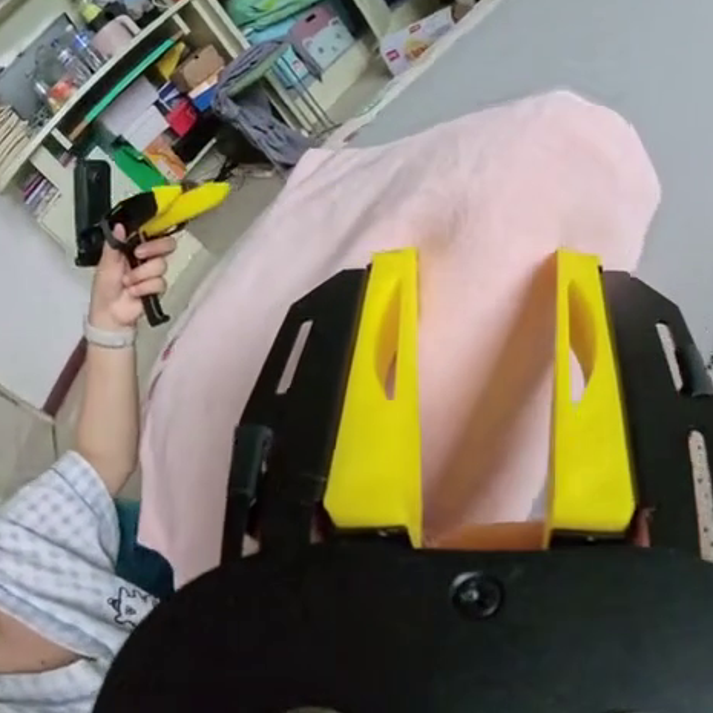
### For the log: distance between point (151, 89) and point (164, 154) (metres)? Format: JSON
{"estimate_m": 0.36}

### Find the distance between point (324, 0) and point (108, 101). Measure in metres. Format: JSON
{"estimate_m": 1.31}

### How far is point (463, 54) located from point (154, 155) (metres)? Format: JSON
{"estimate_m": 2.04}

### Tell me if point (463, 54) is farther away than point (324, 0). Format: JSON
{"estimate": false}

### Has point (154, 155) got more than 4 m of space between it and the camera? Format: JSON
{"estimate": false}

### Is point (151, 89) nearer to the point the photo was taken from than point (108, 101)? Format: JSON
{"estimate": false}

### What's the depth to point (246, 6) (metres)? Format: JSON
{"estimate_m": 1.78}

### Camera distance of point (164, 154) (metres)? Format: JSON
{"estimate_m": 2.08}

